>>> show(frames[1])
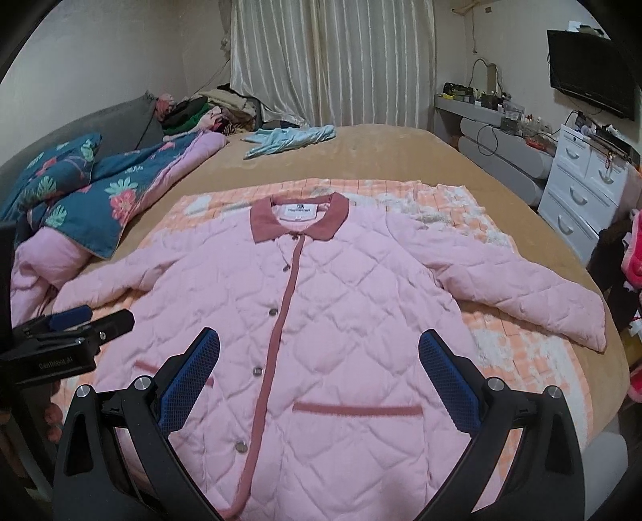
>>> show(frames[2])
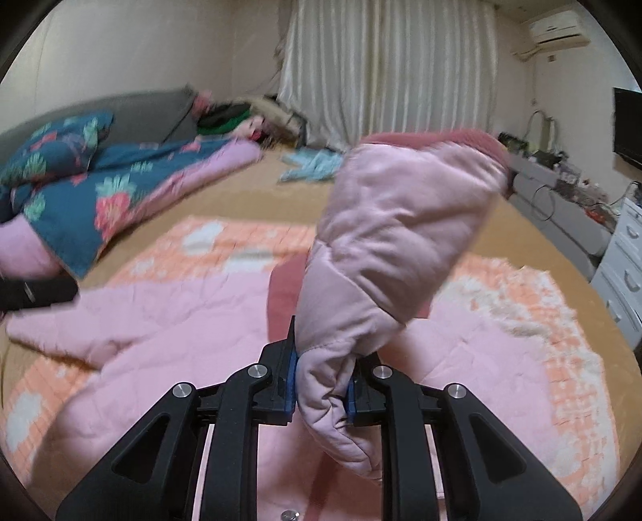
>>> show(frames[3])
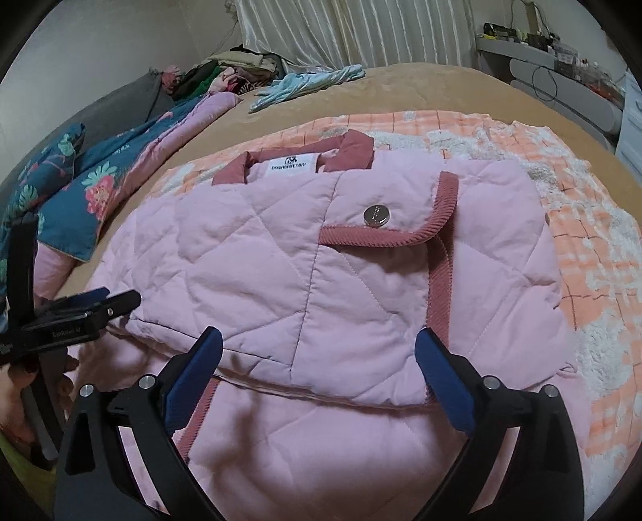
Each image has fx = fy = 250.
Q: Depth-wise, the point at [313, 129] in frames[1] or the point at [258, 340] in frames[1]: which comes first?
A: point at [258, 340] in frames[1]
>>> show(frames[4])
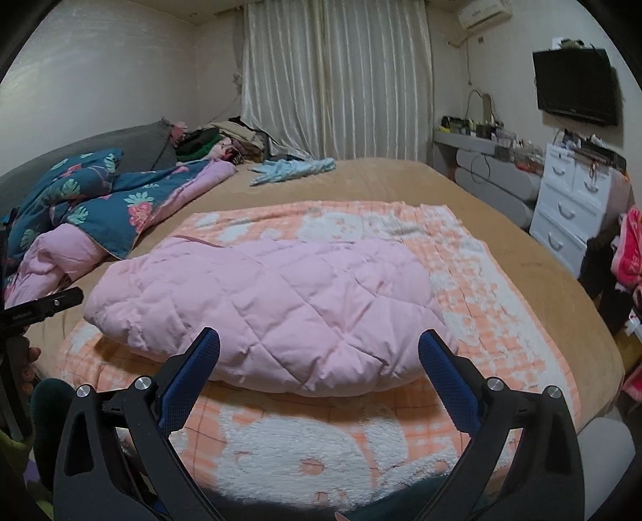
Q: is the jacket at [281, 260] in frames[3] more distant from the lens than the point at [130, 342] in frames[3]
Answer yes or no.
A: No.
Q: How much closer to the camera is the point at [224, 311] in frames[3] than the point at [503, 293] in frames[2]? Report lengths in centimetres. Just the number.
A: 23.4
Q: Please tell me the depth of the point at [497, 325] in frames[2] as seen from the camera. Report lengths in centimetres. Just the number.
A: 31.0
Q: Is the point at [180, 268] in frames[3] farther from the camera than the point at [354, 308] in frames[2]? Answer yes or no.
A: Yes.
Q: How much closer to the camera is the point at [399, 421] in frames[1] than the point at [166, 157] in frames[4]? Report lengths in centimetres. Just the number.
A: 154.4
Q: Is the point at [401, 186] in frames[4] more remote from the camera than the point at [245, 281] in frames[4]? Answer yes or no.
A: Yes.
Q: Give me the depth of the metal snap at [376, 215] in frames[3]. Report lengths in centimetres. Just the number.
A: 12.9
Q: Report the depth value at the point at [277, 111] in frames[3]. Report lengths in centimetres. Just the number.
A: 67.1
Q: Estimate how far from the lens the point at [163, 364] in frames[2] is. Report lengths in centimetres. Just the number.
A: 23.1
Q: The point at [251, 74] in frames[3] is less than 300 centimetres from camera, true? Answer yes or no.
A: Yes.
